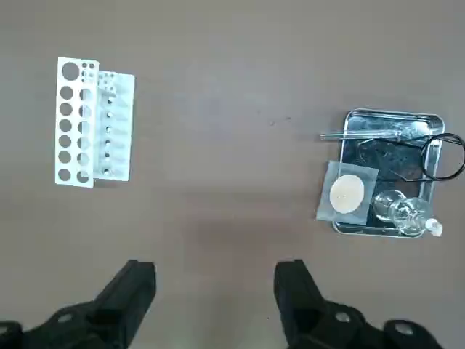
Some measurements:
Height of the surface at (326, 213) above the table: 2.1 cm
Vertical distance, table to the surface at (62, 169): 9.2 cm
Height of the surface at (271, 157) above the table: 0.0 cm
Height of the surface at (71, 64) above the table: 9.4 cm
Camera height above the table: 59.4 cm
